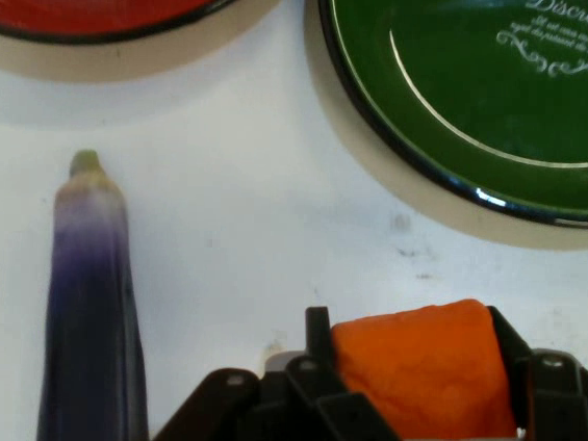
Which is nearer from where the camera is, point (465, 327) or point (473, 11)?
point (465, 327)

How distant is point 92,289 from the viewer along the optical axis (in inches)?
10.62

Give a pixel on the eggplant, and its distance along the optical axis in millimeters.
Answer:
(90, 325), 265 millimeters

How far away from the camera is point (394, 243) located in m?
0.288

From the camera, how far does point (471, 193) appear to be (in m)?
0.274

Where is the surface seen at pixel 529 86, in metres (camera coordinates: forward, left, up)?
(0.299, -0.110, 0.063)

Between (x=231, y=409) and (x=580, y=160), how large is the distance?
0.229 m

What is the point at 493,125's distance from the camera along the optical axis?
29.5cm

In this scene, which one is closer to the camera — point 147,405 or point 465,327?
point 465,327

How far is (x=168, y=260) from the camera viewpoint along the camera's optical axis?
0.292m

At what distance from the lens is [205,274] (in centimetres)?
28.9

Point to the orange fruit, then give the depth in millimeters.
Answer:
(423, 372), 150 millimeters

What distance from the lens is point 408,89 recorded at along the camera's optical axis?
0.299 meters

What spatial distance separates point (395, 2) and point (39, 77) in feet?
0.586

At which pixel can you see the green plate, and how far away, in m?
(454, 117), 0.297 m

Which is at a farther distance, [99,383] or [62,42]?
[62,42]

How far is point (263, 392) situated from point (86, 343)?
0.148 metres

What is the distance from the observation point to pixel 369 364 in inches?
6.01

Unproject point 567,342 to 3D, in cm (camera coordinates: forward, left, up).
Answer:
(27.5, -11.8, -5.3)

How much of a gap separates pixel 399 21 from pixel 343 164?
7.6 centimetres
